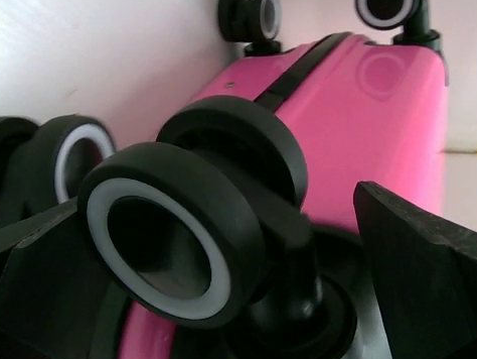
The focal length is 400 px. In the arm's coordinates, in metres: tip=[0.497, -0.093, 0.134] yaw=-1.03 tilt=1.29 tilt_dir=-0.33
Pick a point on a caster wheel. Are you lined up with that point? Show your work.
Caster wheel: at (173, 229)
Going straight down, the gripper lands at: (78, 168)
Gap right in the image ≈ -0.052 m (measured in the arm's xy plane; from this camera angle, the point appears right of the landing spot)
Gap up in the image ≈ 0.006 m (measured in the arm's xy plane; from this camera angle, the point appears below the landing spot)
Image right, in the arm's axes = (cos(yaw), sin(yaw)) = (cos(-1.03), sin(-1.03)) = (0.515, -0.857)
Image up, in the arm's axes = (-sin(yaw), cos(yaw)) = (0.857, 0.515)
Move = gap right · image right + gap up · image up = -0.052 · (0.515, -0.857) + 0.006 · (0.857, 0.515) = (-0.022, 0.048) m
Target = tip + move = (0.497, -0.093) + (-0.022, 0.048) = (0.475, -0.045) m
Length of the move = √((-0.022)² + 0.048²) = 0.053 m
Lined up (within 0.02 m)? 0.053 ≥ 0.02, so no
